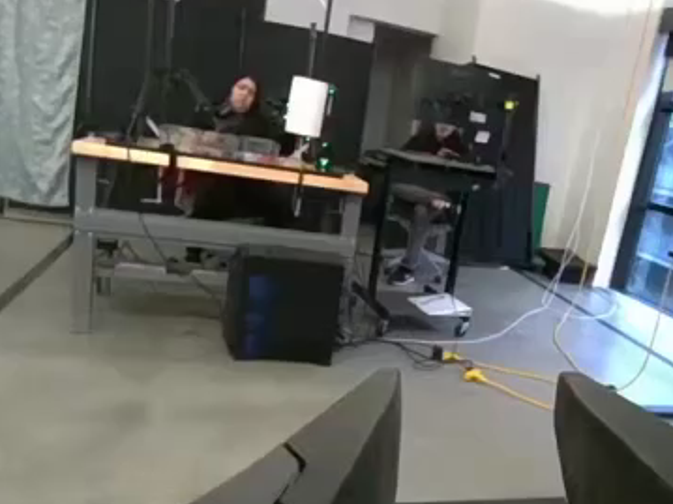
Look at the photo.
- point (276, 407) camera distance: 2.4 metres.
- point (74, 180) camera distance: 2.7 metres.
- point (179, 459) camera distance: 2.0 metres.
